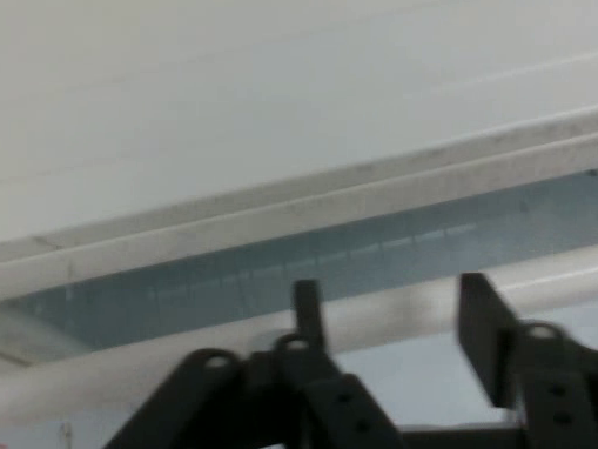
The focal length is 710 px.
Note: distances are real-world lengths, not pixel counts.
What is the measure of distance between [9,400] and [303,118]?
136 mm

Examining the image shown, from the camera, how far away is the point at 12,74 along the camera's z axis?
263 millimetres

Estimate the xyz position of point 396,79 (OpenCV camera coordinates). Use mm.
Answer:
(34, -50, 248)

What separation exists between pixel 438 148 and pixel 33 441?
43.4cm

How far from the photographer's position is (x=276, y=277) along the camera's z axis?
0.550 metres

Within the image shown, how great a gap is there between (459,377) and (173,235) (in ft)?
1.127

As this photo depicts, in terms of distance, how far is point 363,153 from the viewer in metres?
0.239

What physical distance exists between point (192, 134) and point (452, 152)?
9.0 centimetres

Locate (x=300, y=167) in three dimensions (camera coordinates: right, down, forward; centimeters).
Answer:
(0.0, -1.9, 24.0)

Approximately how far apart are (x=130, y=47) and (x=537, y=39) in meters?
0.144

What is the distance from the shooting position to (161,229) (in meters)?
0.246

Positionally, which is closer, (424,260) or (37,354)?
(37,354)

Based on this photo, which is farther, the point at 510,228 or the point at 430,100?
the point at 510,228

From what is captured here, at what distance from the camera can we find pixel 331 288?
1.782 ft

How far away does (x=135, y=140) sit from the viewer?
249mm

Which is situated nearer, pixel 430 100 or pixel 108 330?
pixel 430 100

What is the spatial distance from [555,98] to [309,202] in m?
0.087

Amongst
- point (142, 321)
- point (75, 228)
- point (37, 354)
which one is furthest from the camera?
point (142, 321)

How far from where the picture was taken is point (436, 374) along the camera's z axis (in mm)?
534

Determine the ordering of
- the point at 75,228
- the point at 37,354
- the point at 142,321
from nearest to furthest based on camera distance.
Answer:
the point at 75,228 → the point at 37,354 → the point at 142,321

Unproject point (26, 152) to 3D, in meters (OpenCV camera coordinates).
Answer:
(-0.097, -0.026, 0.250)

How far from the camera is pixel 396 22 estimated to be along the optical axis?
257mm

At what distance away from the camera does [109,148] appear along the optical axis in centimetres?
24.9
